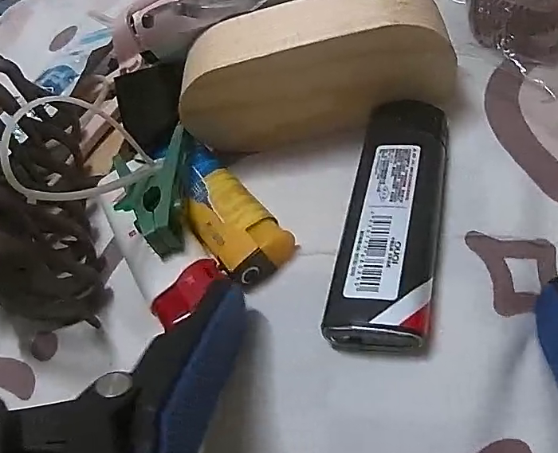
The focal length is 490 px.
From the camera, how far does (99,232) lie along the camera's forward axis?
16.7 centimetres

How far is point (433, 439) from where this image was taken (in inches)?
3.66

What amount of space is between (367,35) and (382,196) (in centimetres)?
4.5

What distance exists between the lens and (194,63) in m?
0.14

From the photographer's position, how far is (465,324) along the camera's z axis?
10.6 centimetres

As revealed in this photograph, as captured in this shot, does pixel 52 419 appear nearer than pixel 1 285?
Yes

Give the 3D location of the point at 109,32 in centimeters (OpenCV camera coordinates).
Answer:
(-9.0, -9.3, 22.7)

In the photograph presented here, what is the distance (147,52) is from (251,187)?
0.234 ft

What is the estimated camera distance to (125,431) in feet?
0.25

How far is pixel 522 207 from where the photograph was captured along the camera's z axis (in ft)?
0.39

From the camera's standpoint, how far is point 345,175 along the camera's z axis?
0.483 ft

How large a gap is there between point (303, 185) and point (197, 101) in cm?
4.2

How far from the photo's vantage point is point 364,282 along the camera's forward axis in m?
0.12

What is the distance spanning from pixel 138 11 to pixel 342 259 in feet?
0.48

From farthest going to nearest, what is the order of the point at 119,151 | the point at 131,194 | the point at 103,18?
the point at 103,18 → the point at 119,151 → the point at 131,194

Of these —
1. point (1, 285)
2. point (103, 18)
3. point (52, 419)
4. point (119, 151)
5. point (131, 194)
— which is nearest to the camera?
point (52, 419)

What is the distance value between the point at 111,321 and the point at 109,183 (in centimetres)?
4.6

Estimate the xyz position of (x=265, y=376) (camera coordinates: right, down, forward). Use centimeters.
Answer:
(-0.4, 3.6, 11.6)

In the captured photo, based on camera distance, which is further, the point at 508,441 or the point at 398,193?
the point at 398,193

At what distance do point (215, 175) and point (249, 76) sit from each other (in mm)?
33

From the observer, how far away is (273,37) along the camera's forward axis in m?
0.14

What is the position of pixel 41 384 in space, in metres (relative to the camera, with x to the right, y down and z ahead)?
(-0.074, 0.049, 0.133)

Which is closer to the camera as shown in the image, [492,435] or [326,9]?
[492,435]
